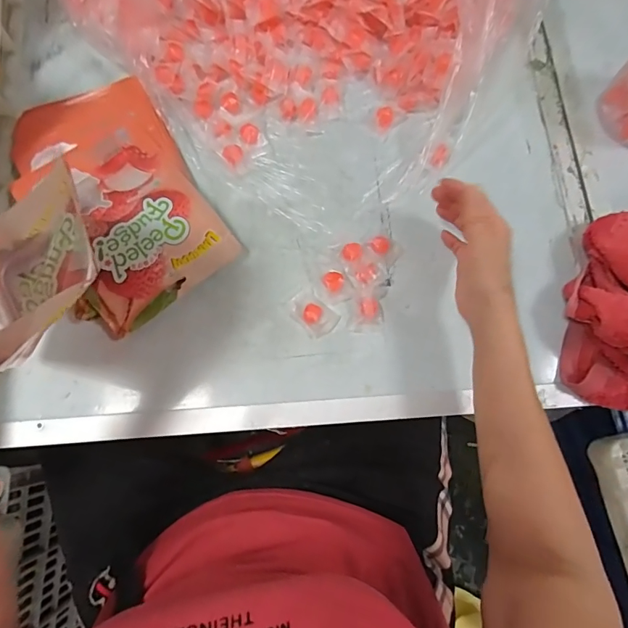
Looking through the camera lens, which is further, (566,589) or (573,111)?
(573,111)

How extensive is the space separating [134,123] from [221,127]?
9.9cm

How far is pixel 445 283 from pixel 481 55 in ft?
0.860

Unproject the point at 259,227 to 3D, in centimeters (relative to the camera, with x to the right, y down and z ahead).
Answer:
(-6.2, -9.8, 46.6)

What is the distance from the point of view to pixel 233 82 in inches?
19.40

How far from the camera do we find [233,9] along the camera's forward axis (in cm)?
48.6

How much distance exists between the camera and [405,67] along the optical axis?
0.486m

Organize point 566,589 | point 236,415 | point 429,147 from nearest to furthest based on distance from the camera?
point 566,589 → point 236,415 → point 429,147

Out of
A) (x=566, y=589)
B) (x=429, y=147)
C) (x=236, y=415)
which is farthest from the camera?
(x=429, y=147)

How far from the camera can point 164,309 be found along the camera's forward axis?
1.410 ft

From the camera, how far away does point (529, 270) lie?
0.469 m

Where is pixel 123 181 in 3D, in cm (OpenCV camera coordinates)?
(-21.1, -14.7, 45.9)

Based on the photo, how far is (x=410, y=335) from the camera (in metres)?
0.445

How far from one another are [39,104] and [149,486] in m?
0.479

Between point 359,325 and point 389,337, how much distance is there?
0.115 feet

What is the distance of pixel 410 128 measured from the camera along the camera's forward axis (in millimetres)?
498

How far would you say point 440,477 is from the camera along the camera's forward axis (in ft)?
1.627

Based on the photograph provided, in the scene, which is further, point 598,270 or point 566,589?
point 598,270

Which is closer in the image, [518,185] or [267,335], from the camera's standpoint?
[267,335]

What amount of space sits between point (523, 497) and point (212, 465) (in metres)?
0.346

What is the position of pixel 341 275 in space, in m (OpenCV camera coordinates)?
(0.029, -0.041, 0.446)

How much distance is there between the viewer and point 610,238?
0.422 metres

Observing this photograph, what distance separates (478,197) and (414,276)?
0.390 ft
